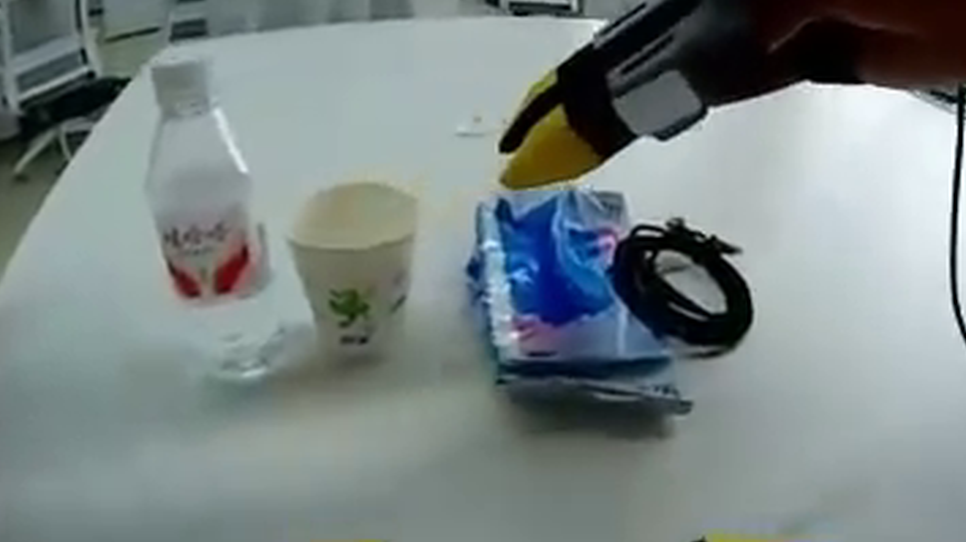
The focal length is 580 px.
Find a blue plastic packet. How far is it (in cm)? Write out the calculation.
Location: (556, 325)
Edge pixels: (484, 338), (616, 295)
Size in pixels = √((616 − 484)² + (338 − 295)²) = 139 px
Physical size ≈ 7.3 cm
Distance from the camera = focal length × physical size / size in pixels = 580 × 7.3 / 139 = 30.5 cm
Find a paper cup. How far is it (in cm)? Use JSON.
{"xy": [330, 257], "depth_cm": 25.8}
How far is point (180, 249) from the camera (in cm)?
22.2
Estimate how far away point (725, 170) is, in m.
0.578
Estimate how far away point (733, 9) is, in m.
0.190
